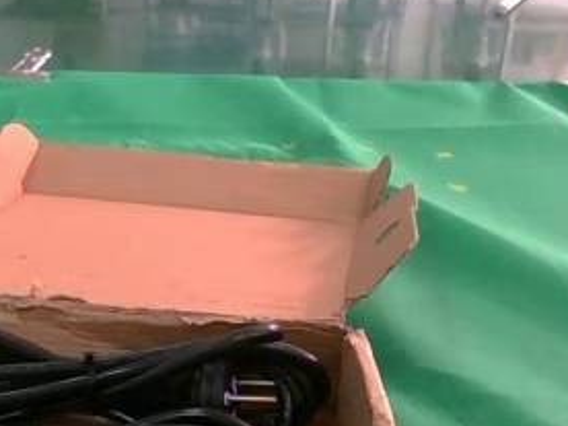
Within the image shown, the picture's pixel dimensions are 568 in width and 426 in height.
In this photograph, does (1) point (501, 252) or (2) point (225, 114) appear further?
(2) point (225, 114)

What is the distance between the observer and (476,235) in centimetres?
48.5

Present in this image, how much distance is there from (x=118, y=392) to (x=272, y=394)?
0.06 metres

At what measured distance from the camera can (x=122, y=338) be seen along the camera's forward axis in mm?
347

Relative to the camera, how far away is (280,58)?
2771 millimetres

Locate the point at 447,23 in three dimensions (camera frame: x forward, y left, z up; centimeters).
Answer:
(308.7, -58.9, 68.8)

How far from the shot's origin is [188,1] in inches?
129.87

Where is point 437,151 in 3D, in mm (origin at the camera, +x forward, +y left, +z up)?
(595, -108, 43)

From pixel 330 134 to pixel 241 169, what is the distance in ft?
0.37

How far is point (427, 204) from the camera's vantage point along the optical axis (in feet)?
1.69

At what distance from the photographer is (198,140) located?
594 millimetres

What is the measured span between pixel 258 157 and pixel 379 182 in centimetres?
10.9

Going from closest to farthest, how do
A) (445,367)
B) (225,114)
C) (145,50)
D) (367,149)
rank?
(445,367), (367,149), (225,114), (145,50)

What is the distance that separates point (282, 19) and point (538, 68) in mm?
943

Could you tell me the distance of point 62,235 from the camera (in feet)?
1.48

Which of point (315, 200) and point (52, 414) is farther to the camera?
point (315, 200)

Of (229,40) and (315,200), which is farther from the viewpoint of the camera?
(229,40)

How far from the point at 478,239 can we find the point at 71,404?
0.27 metres

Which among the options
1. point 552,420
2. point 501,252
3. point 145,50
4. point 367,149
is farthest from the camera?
point 145,50

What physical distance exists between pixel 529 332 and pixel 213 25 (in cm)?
275.7

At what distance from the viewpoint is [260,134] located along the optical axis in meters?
0.61

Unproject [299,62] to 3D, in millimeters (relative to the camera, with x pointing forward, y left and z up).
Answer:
(2735, -44, 494)

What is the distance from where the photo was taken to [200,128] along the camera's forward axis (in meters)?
0.61
